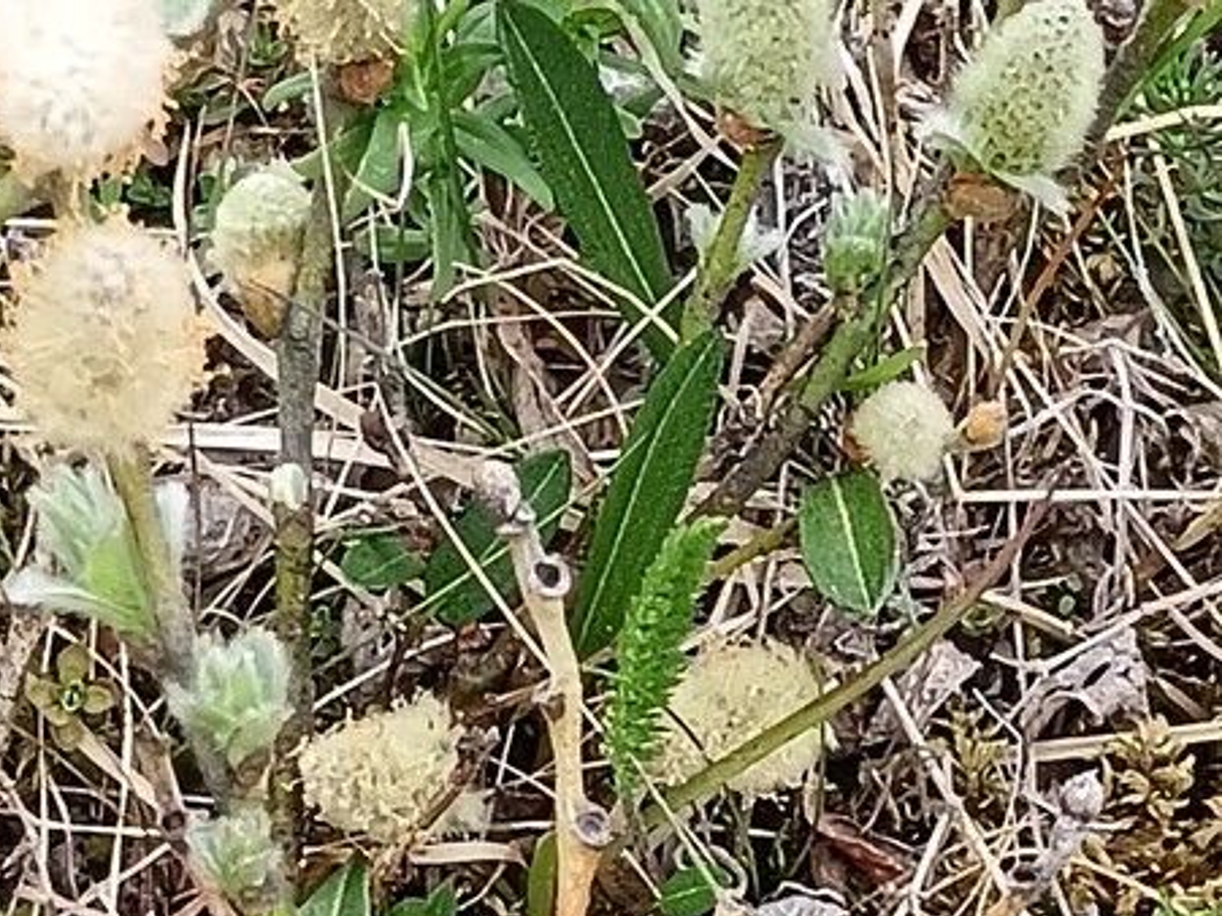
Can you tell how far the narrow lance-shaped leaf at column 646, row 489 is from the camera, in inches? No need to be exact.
about 20 in
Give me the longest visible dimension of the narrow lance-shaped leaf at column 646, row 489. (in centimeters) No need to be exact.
about 4 cm
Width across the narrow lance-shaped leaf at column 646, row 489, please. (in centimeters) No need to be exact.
about 1 cm
